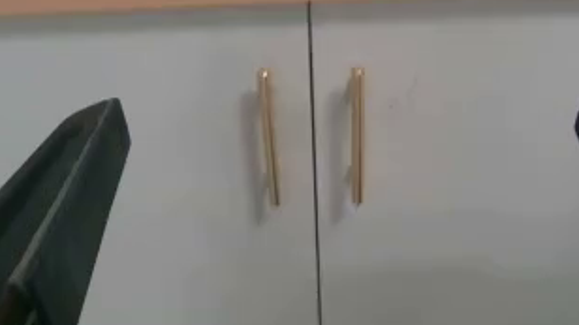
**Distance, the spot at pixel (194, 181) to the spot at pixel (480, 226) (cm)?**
30.5cm.

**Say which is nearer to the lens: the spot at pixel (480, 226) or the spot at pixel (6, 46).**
The spot at pixel (6, 46).

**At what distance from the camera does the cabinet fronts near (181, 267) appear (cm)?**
69.2cm.

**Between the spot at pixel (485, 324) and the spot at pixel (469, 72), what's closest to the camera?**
The spot at pixel (469, 72).

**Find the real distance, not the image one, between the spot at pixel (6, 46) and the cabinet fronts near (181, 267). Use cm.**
29.9cm.

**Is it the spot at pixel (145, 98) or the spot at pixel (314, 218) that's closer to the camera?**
The spot at pixel (145, 98).

